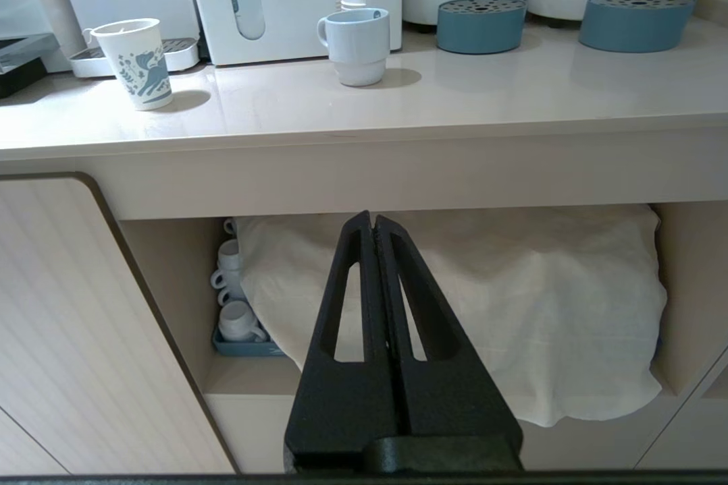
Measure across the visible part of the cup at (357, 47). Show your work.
Actual size ≈ 7.5 cm
Endpoints: (325, 47), (390, 47)
Size in the image = 390 − 325 = 65 px
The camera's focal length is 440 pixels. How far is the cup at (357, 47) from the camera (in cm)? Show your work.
Depth = focal length × actual size ÷ size in the image = 440 × 7.5 ÷ 65 = 50.8 cm
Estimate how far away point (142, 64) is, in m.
0.496
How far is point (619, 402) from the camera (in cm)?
71.2
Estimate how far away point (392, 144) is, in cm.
45.1
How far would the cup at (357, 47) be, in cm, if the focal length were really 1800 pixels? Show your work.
Depth = focal length × actual size ÷ size in the image = 1800 × 7.5 ÷ 65 = 207.7 cm
